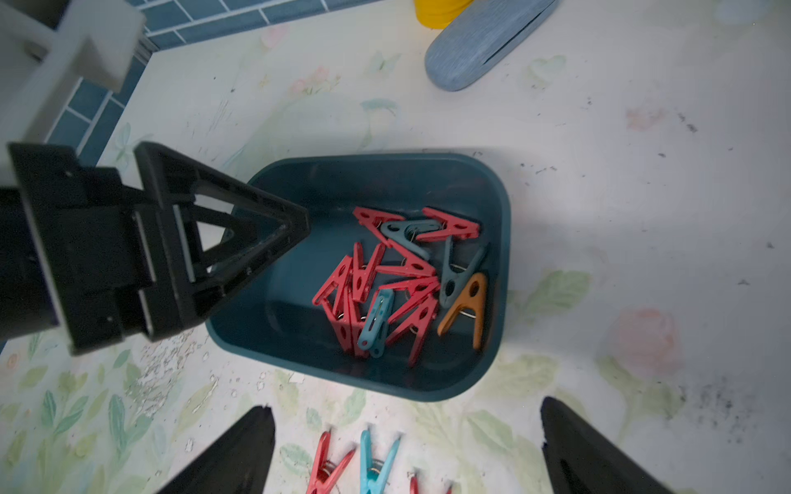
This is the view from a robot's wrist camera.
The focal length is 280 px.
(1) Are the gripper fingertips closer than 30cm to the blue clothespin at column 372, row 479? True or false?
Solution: True.
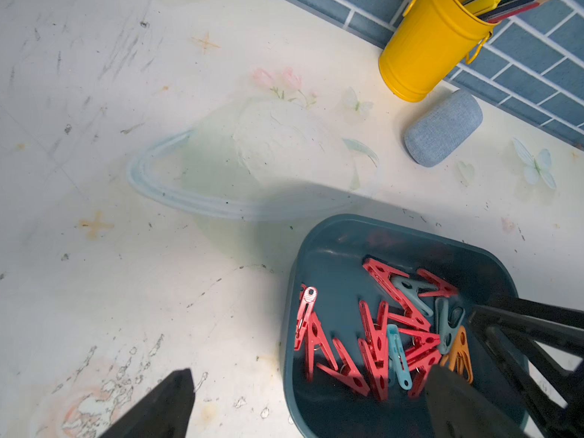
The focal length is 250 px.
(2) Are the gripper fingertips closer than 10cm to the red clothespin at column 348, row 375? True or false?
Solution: False.
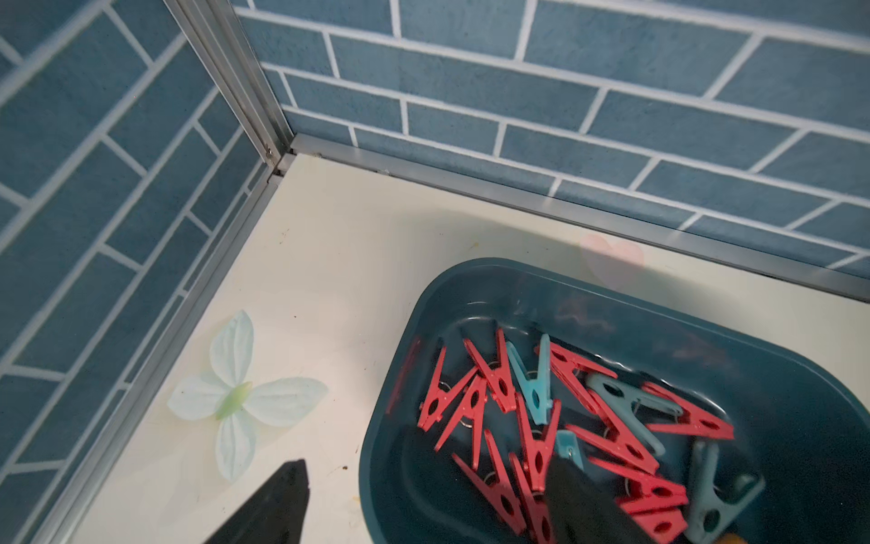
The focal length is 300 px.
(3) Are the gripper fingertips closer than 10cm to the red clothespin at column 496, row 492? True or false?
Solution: False.
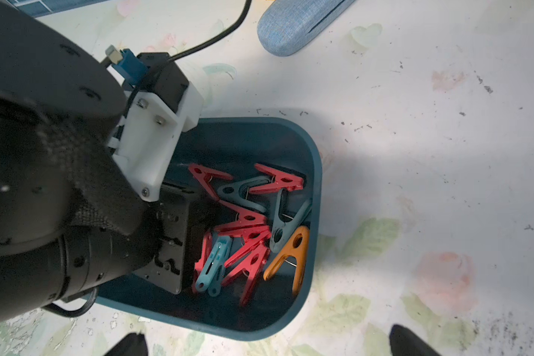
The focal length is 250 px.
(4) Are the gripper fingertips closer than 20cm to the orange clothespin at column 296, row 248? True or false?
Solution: True.
